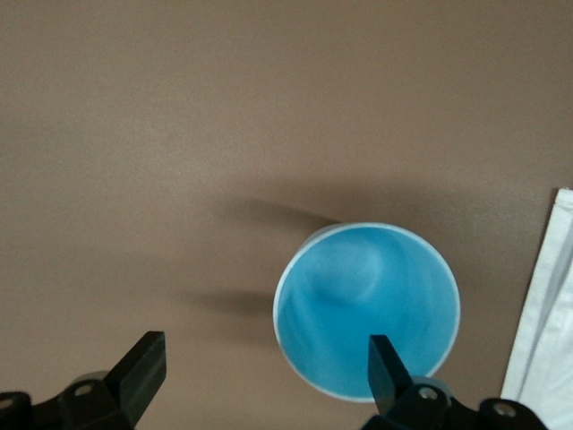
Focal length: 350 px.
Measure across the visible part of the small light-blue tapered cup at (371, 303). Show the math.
True size ~ 8.0 cm
Edge pixels: (280, 343), (450, 270)
Apparent size = sqrt((450 - 280)**2 + (343 - 270)**2) = 185 px
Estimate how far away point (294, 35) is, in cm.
21.3
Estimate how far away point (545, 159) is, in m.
0.218
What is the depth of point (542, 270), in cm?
22.3
